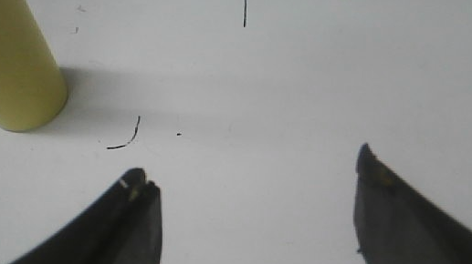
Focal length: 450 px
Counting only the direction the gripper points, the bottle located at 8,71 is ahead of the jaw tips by 18.0 centimetres.
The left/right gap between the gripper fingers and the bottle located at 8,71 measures 16.1 centimetres left.
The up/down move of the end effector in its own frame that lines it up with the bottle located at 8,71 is 3.1 centimetres down.
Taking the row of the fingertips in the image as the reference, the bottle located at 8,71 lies above it.
